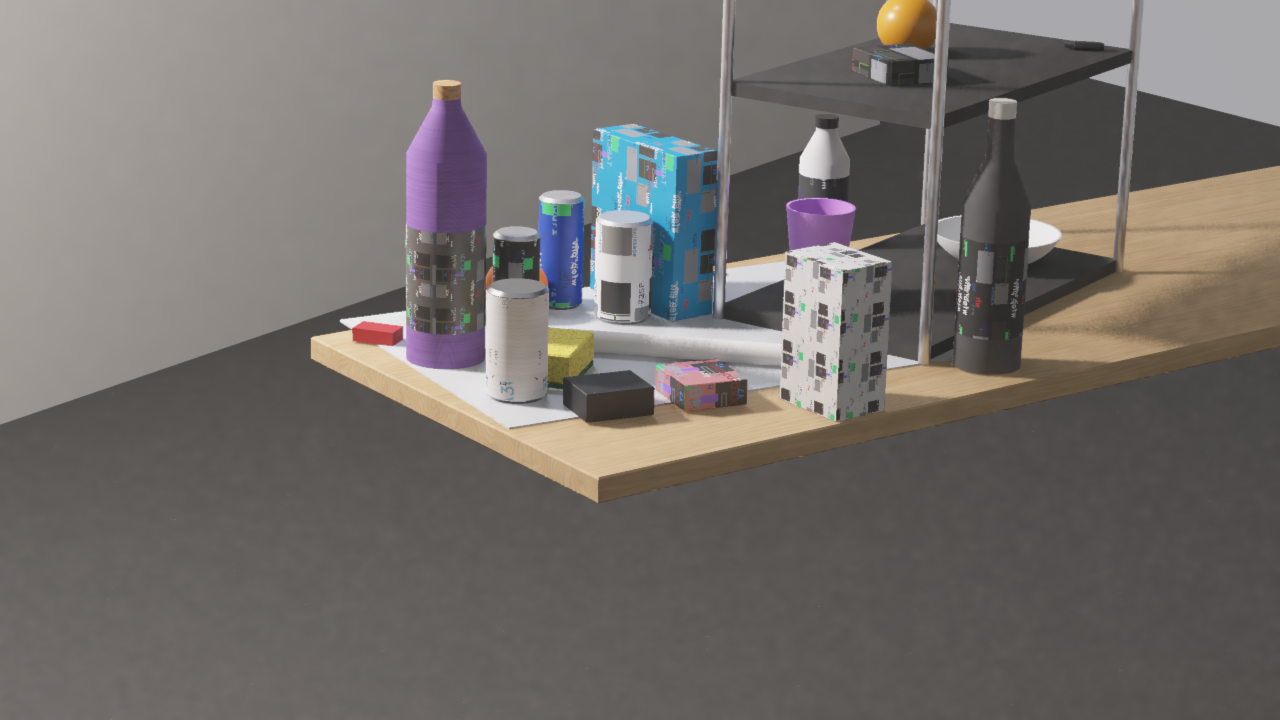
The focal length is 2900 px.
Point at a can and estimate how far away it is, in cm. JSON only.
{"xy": [562, 246], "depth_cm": 338.8}
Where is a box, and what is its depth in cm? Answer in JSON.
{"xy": [835, 331], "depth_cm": 302.6}
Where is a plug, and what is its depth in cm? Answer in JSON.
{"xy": [1085, 46], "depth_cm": 353.4}
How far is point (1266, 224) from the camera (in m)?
3.892
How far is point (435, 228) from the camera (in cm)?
313.7
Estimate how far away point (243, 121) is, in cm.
610.9
